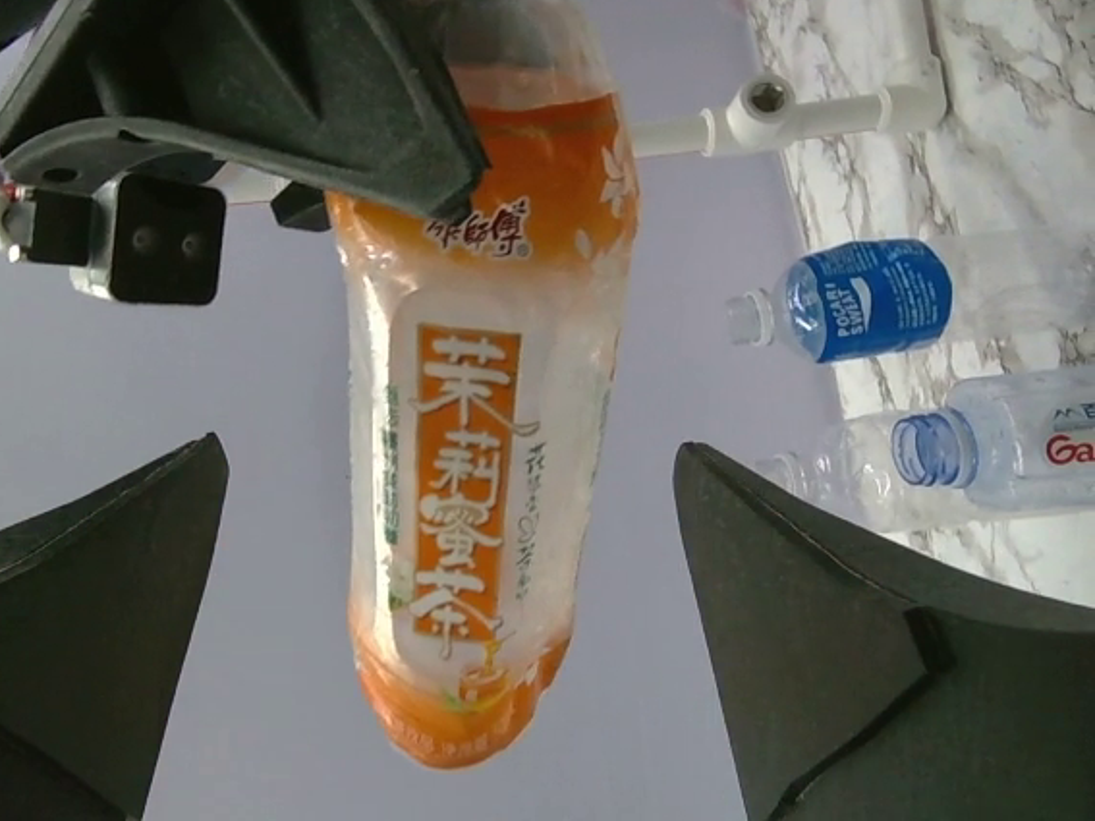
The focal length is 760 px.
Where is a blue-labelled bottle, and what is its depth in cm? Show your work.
Position in the image: (852, 300)
Edge pixels: (906, 241), (920, 346)
Apparent size = √((920 - 906)² + (346 - 241)²) = 106 px
Real size ≈ 5.8 cm
Distance from the camera = focal length × real size / apparent size = 760 × 5.8 / 106 = 41.6 cm
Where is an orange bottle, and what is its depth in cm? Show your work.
Position in the image: (483, 319)
Edge pixels: (350, 331), (618, 331)
Apparent size = 618 - 350 = 268 px
Real size ≈ 5.6 cm
Distance from the camera = focal length × real size / apparent size = 760 × 5.6 / 268 = 15.9 cm
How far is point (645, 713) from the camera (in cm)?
68.5
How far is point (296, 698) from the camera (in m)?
0.697
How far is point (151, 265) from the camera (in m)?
0.236
